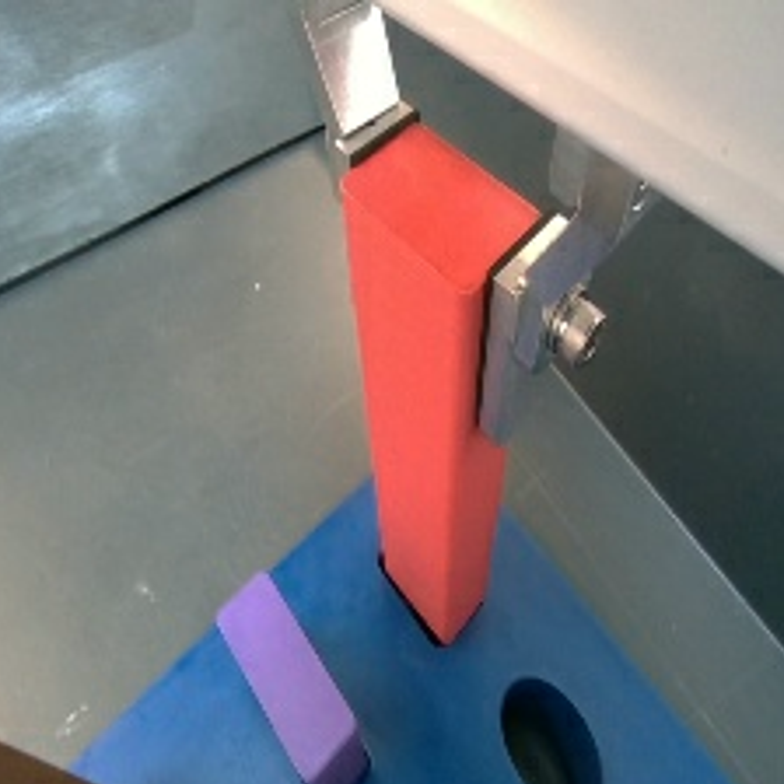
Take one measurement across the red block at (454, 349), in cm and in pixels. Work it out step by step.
Actual size: about 14.3 cm
Edge pixels: (433, 136), (479, 599)
Apparent size = sqrt((479 - 433)^2 + (599 - 136)^2) = 465 px
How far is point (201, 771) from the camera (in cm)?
20.9
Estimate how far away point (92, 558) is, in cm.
29.9
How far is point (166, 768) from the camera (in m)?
0.21
